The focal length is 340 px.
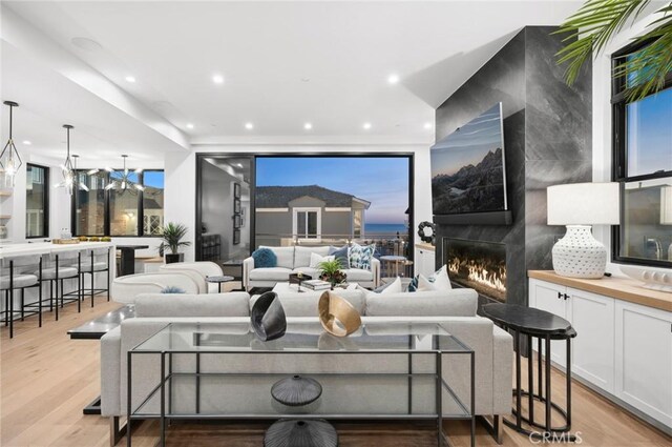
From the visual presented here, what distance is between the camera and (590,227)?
9.10 feet

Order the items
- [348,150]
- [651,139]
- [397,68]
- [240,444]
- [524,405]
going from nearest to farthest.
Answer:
[240,444] → [524,405] → [651,139] → [397,68] → [348,150]

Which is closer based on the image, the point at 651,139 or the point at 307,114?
the point at 651,139

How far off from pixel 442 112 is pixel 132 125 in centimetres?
450

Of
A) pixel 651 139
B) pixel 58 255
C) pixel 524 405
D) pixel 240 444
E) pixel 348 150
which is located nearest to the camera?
pixel 240 444

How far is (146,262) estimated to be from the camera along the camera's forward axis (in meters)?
6.66

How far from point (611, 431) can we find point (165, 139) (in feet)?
21.4

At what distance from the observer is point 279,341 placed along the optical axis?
1.73 meters

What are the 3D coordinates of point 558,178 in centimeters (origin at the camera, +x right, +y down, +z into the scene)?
(199, -40, 307)

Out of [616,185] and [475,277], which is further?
[475,277]

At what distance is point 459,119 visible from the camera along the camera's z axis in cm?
436

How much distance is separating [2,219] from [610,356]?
374 inches

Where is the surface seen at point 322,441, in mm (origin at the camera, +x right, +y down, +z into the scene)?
(-68, 1121, 1766)

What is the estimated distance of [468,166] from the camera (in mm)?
3844

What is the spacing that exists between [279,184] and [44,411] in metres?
9.68

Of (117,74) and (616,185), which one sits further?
(117,74)

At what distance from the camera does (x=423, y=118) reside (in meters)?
5.55

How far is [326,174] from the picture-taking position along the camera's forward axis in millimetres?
13047

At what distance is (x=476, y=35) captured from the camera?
3164mm

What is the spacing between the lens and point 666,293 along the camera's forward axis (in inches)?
80.7

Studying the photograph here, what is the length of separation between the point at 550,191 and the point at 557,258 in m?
0.54

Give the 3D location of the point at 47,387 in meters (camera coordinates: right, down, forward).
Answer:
(-2.12, 1.21, 2.52)

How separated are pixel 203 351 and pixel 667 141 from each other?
11.4ft
